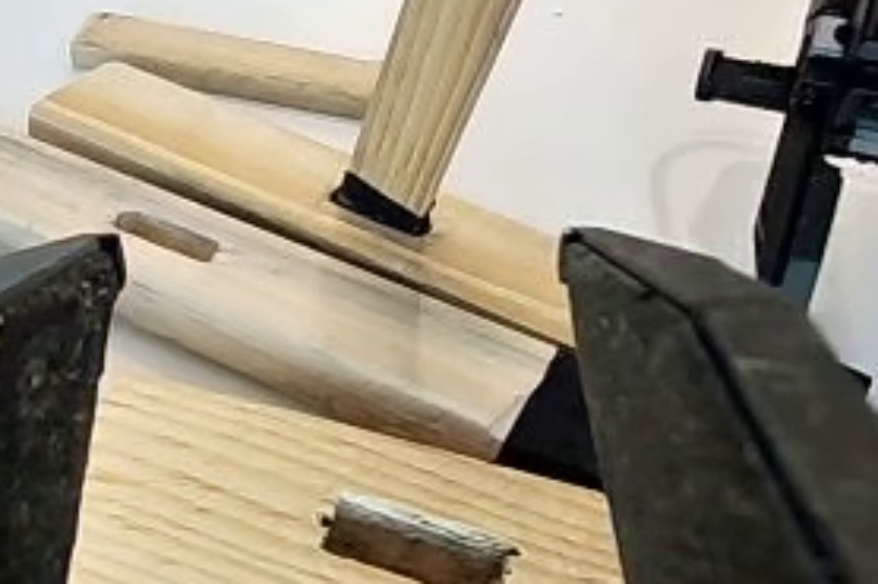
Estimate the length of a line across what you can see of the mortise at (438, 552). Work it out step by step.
Actual size ≈ 3.8 cm
Endpoints: (327, 515), (507, 575)
Size in pixels = √((507 - 327)² + (575 - 515)²) = 190 px
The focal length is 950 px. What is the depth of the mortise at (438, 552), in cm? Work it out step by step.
Distance from the camera = focal length · actual size / size in pixels = 950 · 3.8 / 190 = 19.0 cm
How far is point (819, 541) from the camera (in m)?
0.055
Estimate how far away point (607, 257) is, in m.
0.088
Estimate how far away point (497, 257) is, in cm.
26.9
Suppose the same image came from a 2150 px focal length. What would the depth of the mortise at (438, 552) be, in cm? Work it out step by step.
Distance from the camera = focal length · actual size / size in pixels = 2150 · 3.8 / 190 = 43.0 cm
